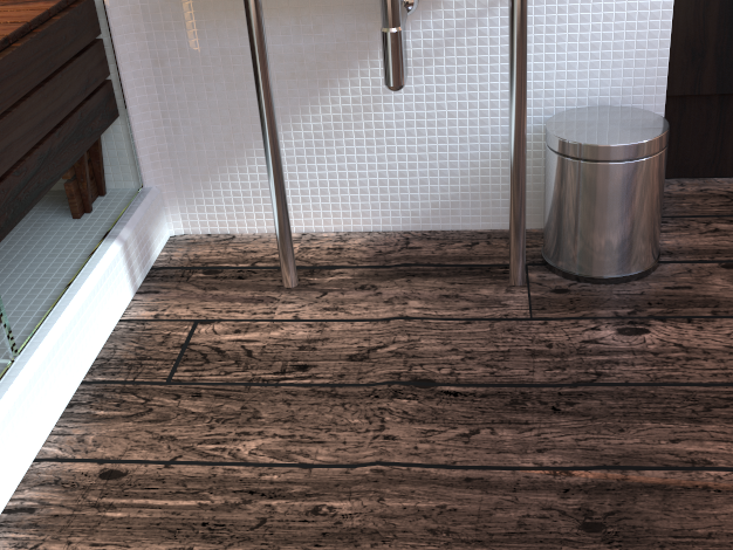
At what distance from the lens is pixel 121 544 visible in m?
1.38

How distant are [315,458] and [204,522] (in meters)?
0.19

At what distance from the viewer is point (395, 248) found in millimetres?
2110

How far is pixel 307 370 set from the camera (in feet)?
5.67

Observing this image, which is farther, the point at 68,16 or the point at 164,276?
the point at 164,276

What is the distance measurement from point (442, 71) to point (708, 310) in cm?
66

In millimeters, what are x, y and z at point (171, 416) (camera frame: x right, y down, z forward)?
(-308, 223, 1635)

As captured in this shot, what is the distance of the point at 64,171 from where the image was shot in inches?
68.6

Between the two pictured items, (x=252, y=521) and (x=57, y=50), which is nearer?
(x=252, y=521)

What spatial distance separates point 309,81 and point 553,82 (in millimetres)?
469

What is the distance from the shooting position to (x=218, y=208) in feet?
7.21

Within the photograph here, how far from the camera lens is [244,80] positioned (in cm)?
204

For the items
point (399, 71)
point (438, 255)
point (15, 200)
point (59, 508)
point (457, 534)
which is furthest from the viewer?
point (438, 255)

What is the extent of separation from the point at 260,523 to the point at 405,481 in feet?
0.69

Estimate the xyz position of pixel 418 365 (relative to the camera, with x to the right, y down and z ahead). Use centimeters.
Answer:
(9, 15, 172)

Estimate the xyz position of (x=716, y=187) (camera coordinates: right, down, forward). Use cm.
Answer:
(76, -19, 228)

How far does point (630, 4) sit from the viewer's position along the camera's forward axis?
1.89 meters

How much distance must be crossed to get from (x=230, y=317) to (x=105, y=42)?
57cm

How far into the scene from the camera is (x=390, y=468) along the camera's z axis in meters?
1.49

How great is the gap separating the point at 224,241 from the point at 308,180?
0.74ft

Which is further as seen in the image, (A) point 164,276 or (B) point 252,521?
(A) point 164,276

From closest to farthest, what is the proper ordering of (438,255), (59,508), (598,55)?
(59,508) → (598,55) → (438,255)

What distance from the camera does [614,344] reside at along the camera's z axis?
1.74 meters
